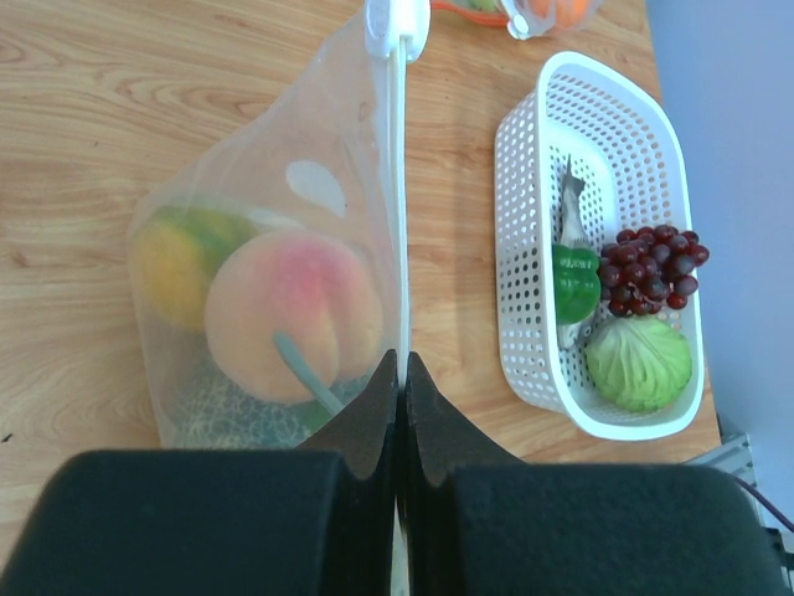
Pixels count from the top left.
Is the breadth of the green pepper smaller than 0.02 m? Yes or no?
No
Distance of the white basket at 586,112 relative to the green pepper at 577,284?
0.242 m
